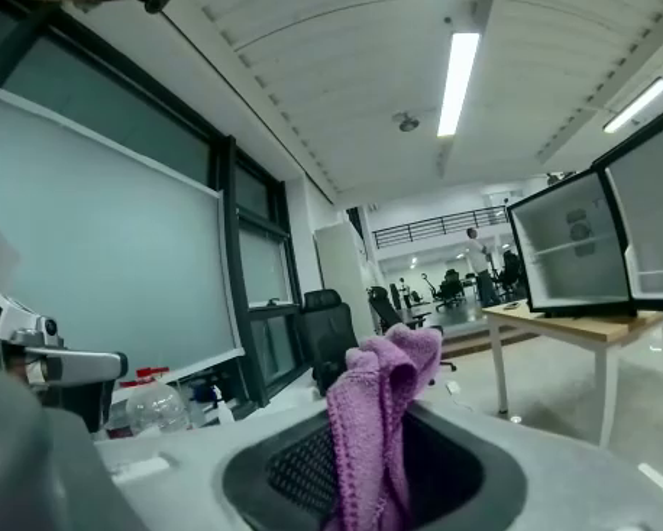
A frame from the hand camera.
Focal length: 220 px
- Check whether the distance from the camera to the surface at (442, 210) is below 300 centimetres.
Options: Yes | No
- No
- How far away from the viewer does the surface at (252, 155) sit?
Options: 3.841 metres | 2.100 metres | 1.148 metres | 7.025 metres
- 2.100 metres
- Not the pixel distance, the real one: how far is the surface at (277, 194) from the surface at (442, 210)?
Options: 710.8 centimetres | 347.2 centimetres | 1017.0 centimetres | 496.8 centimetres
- 347.2 centimetres
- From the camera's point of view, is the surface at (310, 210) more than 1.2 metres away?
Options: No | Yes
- Yes
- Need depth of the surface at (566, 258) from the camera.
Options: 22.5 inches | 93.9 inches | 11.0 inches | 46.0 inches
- 22.5 inches
